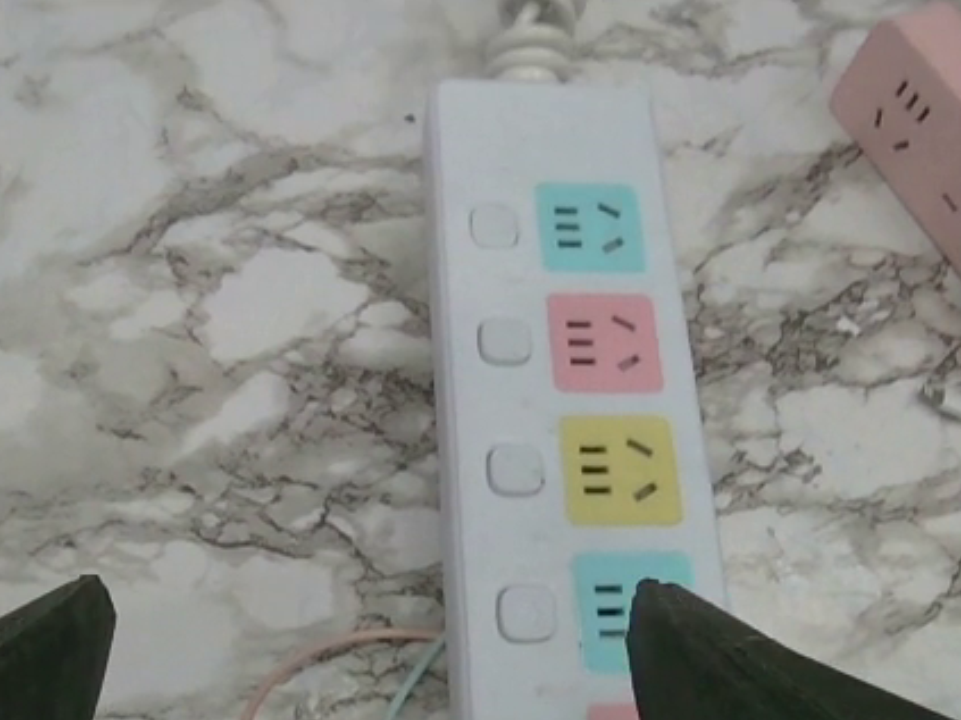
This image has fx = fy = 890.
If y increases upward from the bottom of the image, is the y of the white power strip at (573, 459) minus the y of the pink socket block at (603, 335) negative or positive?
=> negative
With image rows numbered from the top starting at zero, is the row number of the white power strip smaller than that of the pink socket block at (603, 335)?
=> no
